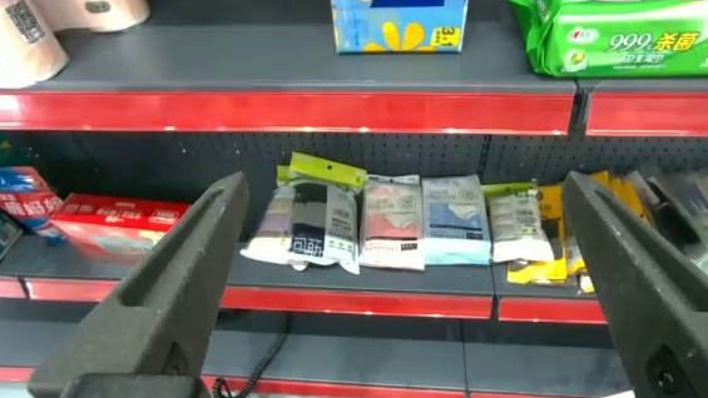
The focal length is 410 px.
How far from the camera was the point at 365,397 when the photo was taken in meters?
1.038

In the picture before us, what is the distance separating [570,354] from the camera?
1.067 metres

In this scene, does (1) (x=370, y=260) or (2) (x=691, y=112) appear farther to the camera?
(1) (x=370, y=260)

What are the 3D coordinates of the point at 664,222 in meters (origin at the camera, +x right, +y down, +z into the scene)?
(0.592, 0.044, 0.761)

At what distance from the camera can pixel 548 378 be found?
3.381ft

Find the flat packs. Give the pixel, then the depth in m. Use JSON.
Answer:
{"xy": [385, 220], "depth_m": 0.782}

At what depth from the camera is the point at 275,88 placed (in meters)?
0.411

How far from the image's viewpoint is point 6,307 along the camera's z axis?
1.172 meters

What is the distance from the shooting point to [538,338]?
1.093 m

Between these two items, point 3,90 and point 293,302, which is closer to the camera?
point 3,90

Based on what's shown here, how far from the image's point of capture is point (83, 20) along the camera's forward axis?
0.508 metres

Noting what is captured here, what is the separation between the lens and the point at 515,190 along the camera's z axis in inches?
33.27

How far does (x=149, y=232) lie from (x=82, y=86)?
1.036ft

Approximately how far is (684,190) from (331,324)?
34.14 inches

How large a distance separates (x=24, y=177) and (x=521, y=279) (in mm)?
890

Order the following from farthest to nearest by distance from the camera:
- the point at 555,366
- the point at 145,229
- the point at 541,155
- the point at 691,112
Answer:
the point at 555,366
the point at 541,155
the point at 145,229
the point at 691,112

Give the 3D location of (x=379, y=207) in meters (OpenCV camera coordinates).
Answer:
(0.048, 0.015, 0.804)

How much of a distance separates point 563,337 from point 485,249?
56.2 centimetres
